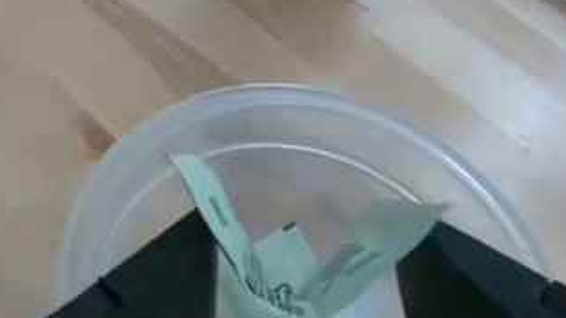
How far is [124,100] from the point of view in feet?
0.678

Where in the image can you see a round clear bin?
(113, 206)

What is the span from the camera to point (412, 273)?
0.099m

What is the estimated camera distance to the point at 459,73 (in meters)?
0.266

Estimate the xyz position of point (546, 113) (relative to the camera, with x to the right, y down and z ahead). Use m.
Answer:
(0.115, -0.020, 0.263)

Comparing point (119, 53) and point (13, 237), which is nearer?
point (13, 237)

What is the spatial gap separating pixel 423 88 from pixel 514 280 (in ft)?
0.600

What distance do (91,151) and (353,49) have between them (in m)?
0.124

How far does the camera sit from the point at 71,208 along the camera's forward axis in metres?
0.175

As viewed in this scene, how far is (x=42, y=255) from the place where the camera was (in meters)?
0.163

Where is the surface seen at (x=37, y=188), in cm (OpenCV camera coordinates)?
(-7.4, 0.9, 17.5)

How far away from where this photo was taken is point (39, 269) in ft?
0.524

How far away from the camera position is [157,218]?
0.179 meters

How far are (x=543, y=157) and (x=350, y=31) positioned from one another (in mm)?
97

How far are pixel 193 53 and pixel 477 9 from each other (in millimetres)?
159

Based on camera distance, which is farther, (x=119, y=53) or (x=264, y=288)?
(x=119, y=53)

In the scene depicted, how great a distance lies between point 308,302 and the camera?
116mm

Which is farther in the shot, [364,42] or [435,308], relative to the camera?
[364,42]
